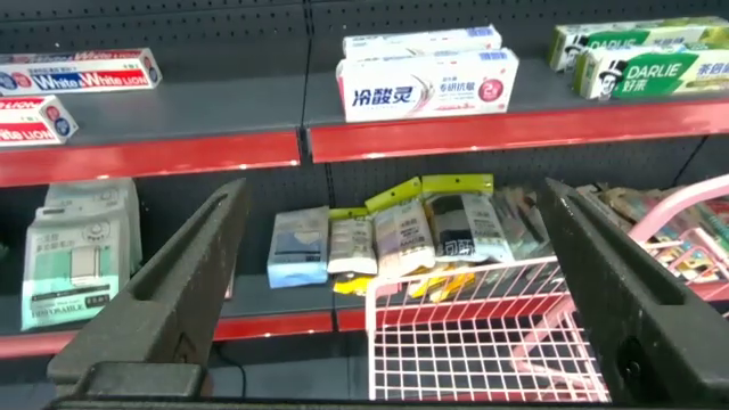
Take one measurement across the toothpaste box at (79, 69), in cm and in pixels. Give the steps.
True span ≈ 5.0 cm
Endpoints: (79, 52), (81, 91)
Span in pixels = √((81 - 79)² + (91 - 52)²) = 39 px
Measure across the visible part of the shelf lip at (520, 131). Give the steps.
True span ≈ 4.0 cm
Endpoints: (519, 113), (521, 147)
Span in pixels = √((521 - 519)² + (147 - 113)²) = 34 px
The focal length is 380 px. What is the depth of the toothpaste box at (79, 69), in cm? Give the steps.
Depth = focal length × true span / span in pixels = 380 × 5.0 / 39 = 48.7 cm
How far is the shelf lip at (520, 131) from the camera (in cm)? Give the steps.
Depth = focal length × true span / span in pixels = 380 × 4.0 / 34 = 44.7 cm
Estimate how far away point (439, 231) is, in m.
0.757
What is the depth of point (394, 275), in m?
0.743
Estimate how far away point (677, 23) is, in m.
0.506
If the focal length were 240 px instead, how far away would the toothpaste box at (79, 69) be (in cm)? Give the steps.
Depth = focal length × true span / span in pixels = 240 × 5.0 / 39 = 30.8 cm
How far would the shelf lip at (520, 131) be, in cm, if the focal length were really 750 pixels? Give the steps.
Depth = focal length × true span / span in pixels = 750 × 4.0 / 34 = 88.2 cm
